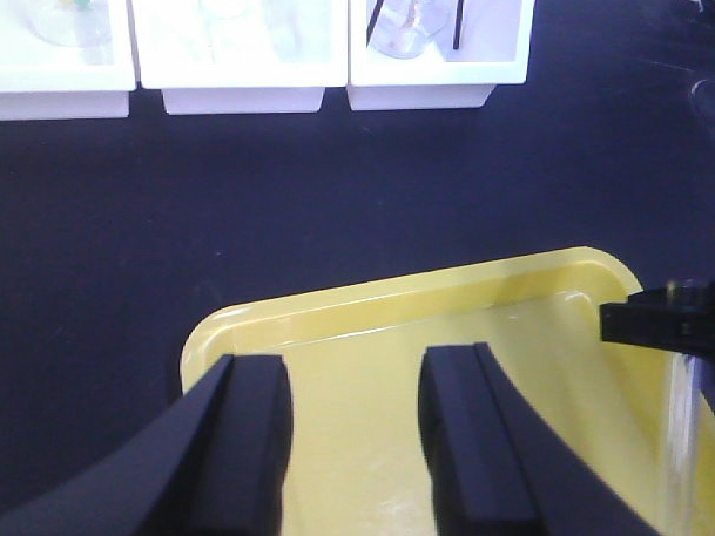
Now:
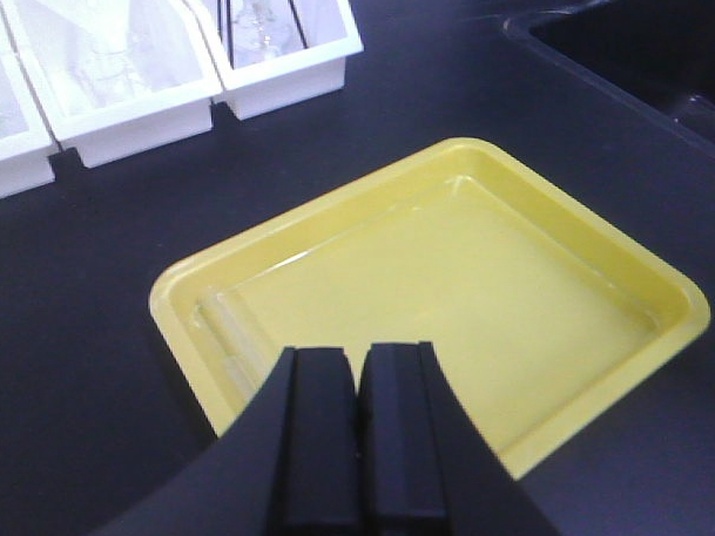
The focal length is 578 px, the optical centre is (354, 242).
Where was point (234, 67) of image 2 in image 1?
[369, 41]
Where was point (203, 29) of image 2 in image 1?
[352, 5]
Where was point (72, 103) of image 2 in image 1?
[175, 16]
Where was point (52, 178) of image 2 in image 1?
[125, 115]
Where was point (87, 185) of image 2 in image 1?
[161, 136]
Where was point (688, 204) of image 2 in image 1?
out of view
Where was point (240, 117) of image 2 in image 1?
[353, 107]
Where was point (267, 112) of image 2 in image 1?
[385, 110]
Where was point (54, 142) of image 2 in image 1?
[139, 83]
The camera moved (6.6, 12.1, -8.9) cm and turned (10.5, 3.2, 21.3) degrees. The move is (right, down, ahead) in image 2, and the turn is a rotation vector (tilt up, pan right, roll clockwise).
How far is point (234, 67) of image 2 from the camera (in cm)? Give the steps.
Same point in image 1: (369, 41)
Lens distortion: small
Corrected for the turn = (369, 41) rotated by (-10.5, -3.2, -21.3) degrees = (285, 165)
Parallax in y = 165 − 67 = 98 px
Pixels from centre = 165 − 242 = -77 px
Depth = (focal length × move down − pixels from centre × move ahead) / parallax = (578 × 12.1 − (-77) × (-8.9)) / 98 = (6993.8 − 685.3) / 98 = 6308.5 / 98 = 64.4 cm
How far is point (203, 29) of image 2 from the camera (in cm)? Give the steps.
Same point in image 1: (352, 5)
Lens distortion: small
Corrected for the turn = (352, 5) rotated by (-10.5, -3.2, -21.3) degrees = (258, 140)
Parallax in y = 140 − 29 = 111 px
Pixels from centre = 140 − 242 = -102 px
Depth = (focal length × move down − pixels from centre × move ahead) / parallax = (578 × 12.1 − (-102) × (-8.9)) / 111 = (6993.8 − 907.8) / 111 = 6086 / 111 = 54.8 cm
